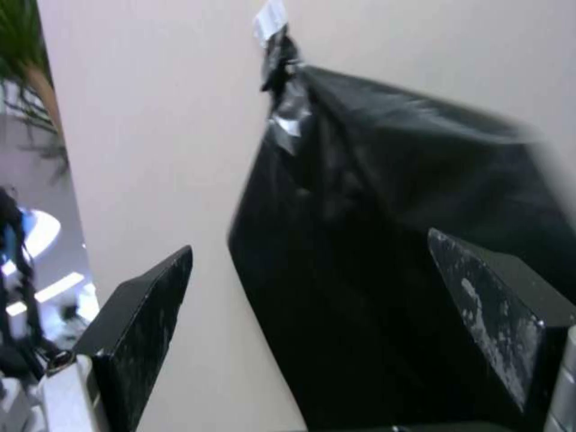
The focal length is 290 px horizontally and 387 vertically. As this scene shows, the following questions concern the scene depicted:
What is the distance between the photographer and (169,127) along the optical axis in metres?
0.477

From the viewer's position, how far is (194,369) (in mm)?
486

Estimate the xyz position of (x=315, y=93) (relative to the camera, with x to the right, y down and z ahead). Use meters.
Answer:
(0.029, -0.097, 0.302)

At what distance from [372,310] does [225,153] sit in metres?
0.257

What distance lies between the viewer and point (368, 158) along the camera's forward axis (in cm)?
27.0

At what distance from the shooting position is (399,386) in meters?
0.298

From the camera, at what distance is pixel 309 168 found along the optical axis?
1.029ft

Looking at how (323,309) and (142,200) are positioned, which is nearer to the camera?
(323,309)

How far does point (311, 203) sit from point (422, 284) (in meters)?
0.125

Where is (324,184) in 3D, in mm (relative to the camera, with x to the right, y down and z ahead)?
(39, -27, 306)

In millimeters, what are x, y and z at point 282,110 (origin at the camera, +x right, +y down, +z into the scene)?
(-5, -92, 330)

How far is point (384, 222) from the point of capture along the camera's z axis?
27.2cm

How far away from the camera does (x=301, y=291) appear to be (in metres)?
0.344

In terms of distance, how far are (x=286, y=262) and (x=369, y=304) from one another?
102 millimetres

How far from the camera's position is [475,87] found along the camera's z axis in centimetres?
26.1

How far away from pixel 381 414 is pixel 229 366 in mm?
232

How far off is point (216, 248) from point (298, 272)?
15.9 cm

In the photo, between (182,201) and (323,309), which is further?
(182,201)

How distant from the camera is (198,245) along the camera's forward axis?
461mm

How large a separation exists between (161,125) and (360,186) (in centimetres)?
36.1

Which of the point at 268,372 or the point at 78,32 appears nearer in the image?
the point at 268,372
